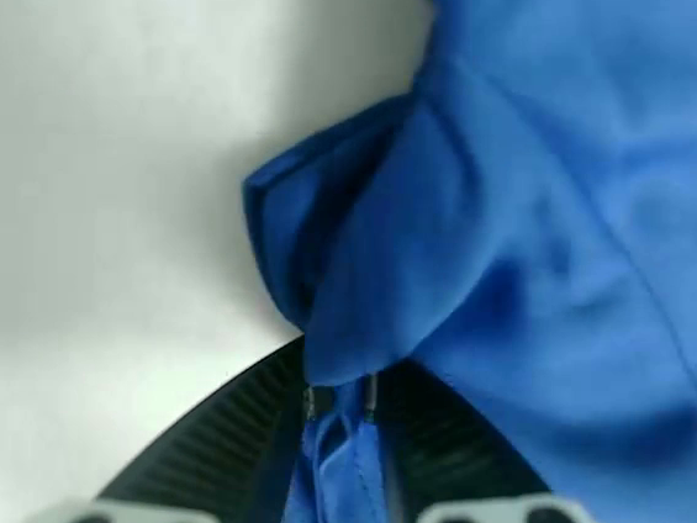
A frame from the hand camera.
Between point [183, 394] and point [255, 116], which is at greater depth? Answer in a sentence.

It would be point [183, 394].

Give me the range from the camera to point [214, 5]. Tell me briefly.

Roughly 0.095 metres.

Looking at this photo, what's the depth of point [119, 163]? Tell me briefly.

Estimated at 0.109 metres.

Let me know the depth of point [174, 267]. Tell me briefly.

Estimated at 0.117 metres.

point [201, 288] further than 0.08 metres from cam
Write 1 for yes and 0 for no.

1

